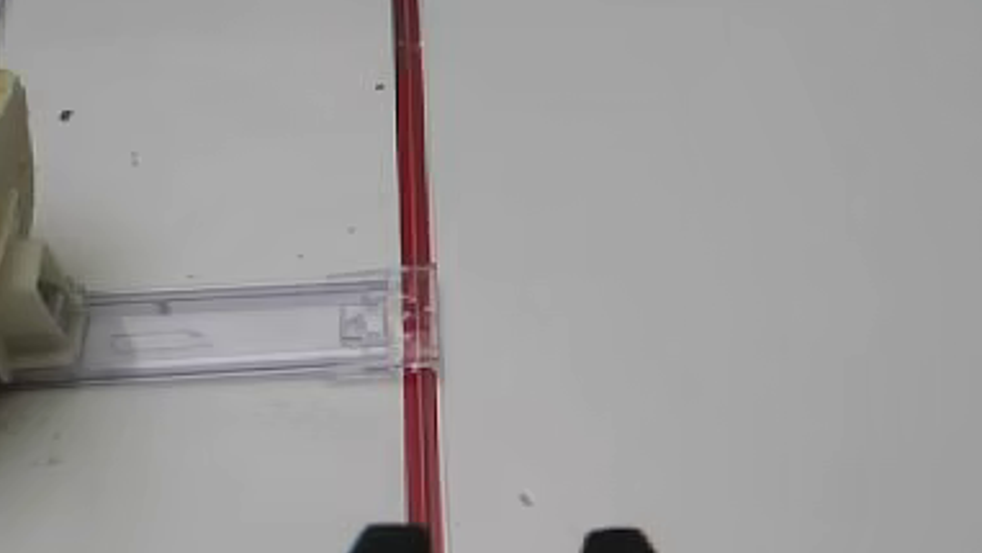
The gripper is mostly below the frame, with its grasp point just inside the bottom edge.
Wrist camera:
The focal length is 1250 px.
the red strip sideways distance from gripper: 20 mm left.
the red strip depth from viewpoint: 327 mm.
